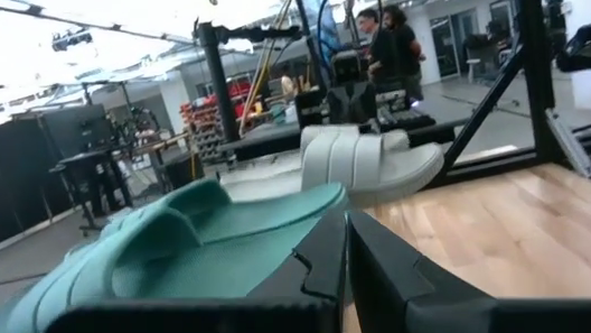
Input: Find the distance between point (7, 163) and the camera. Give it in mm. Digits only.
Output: 4196
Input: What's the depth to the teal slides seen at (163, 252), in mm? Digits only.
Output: 284
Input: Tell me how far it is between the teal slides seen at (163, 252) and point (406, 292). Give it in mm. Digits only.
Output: 258
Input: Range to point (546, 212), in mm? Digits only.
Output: 494
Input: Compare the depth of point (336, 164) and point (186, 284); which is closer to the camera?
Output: point (186, 284)
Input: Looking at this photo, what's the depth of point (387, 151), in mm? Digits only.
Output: 434
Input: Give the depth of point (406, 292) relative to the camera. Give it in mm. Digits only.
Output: 60
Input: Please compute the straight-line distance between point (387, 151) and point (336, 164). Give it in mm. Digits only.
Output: 72
